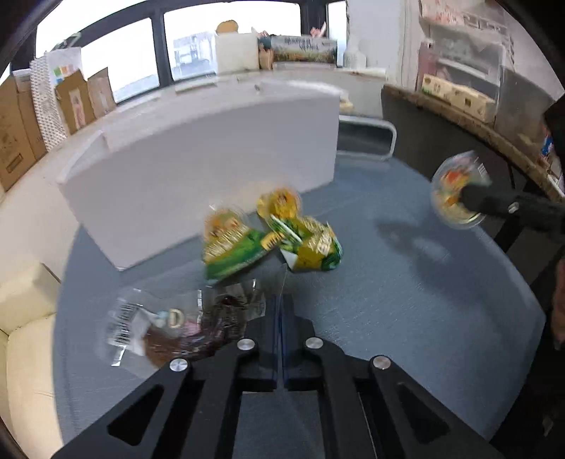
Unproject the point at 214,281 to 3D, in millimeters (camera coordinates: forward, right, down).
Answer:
(185, -56, 32)

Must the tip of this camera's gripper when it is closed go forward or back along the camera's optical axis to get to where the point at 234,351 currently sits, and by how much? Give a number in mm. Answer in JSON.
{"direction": "back", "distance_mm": 57}

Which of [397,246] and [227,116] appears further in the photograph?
[397,246]

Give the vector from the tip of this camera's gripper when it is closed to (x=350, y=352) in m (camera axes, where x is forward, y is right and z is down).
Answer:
(0.007, 0.052, 0.044)

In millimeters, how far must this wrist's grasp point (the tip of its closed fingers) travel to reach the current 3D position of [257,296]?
40

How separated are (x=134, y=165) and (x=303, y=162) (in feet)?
0.569

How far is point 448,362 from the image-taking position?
0.385ft

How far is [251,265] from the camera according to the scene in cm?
19.5

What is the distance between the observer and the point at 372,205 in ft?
0.808

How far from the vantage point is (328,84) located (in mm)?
460

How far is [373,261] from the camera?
7.55 inches

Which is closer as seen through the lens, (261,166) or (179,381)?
(179,381)

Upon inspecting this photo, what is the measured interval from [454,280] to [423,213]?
0.338 feet

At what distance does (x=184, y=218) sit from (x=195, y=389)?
0.170 meters

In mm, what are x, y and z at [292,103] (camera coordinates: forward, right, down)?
(173, 13, -132)

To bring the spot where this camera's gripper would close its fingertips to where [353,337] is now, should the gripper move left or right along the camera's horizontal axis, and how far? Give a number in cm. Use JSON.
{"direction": "right", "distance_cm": 5.7}

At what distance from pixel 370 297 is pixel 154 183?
20.7cm

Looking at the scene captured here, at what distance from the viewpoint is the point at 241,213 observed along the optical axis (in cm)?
23.4

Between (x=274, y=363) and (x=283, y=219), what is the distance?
135 millimetres

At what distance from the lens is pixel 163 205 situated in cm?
17.7

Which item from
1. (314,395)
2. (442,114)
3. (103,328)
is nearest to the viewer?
(314,395)

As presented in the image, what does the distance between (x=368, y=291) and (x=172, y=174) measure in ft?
0.641

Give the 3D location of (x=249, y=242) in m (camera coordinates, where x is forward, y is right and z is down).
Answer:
(0.171, -0.022, -0.001)

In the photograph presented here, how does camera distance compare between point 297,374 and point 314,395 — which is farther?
point 314,395

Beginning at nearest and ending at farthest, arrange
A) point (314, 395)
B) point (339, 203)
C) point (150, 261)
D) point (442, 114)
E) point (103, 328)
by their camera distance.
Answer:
point (314, 395) → point (103, 328) → point (150, 261) → point (339, 203) → point (442, 114)

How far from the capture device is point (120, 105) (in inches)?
22.86

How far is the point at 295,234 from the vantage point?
0.582 ft
